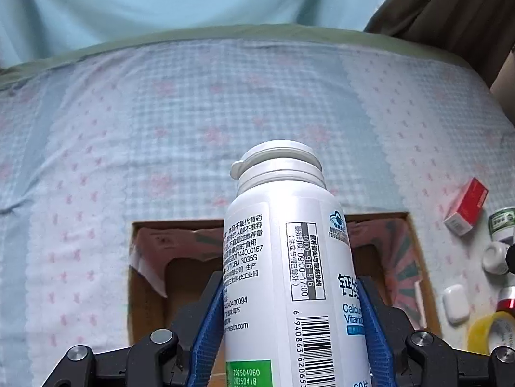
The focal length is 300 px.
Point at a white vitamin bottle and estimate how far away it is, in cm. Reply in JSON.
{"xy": [288, 297], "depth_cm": 8.4}
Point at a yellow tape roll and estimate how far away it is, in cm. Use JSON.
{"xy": [493, 336], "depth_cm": 38.3}
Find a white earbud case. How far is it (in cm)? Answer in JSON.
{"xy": [455, 304], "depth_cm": 38.7}
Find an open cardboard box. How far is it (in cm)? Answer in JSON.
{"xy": [149, 297], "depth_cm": 28.1}
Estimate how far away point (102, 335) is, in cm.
29.4
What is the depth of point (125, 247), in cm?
35.2
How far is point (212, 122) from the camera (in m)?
0.466
